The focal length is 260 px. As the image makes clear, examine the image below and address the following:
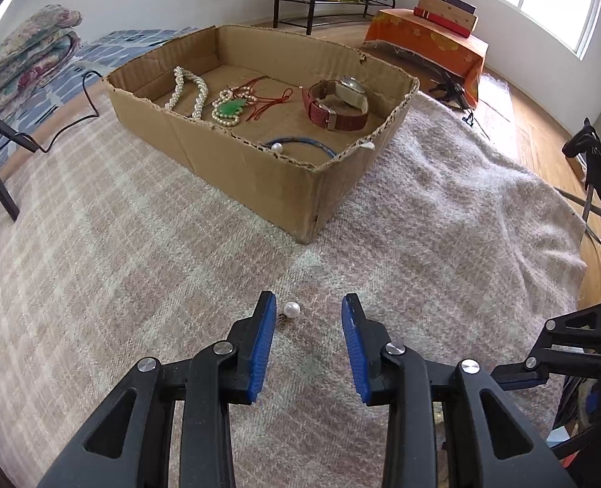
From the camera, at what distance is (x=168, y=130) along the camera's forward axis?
140 mm

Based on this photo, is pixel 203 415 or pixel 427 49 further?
pixel 427 49

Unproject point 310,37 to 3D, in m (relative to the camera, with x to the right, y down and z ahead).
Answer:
(0.008, -0.210, 0.198)

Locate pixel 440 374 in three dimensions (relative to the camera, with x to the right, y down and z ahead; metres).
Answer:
(0.046, 0.043, 0.067)

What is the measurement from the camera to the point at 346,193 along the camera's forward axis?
15.0 cm

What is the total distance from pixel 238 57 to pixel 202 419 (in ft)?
1.136

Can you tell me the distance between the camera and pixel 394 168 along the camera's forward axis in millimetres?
192

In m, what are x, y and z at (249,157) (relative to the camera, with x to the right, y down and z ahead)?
(-0.023, -0.040, 0.111)

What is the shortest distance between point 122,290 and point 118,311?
1.4 centimetres

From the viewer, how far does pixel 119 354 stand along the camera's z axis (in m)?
0.112

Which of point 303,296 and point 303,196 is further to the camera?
point 303,296

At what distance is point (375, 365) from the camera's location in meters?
0.072

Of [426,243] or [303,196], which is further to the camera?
[426,243]

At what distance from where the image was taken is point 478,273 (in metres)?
0.149

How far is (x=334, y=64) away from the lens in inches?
8.21

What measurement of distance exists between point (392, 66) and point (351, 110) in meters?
0.060

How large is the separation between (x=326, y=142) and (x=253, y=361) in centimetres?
17.1

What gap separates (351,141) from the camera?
7.67 inches

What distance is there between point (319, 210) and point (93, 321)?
0.514 ft

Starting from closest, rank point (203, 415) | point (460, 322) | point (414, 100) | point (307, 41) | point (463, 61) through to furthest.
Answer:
point (203, 415), point (460, 322), point (307, 41), point (414, 100), point (463, 61)

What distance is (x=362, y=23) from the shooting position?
1.684 m

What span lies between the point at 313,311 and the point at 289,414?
0.058 metres

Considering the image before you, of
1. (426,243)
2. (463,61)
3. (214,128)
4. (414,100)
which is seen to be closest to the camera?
(214,128)
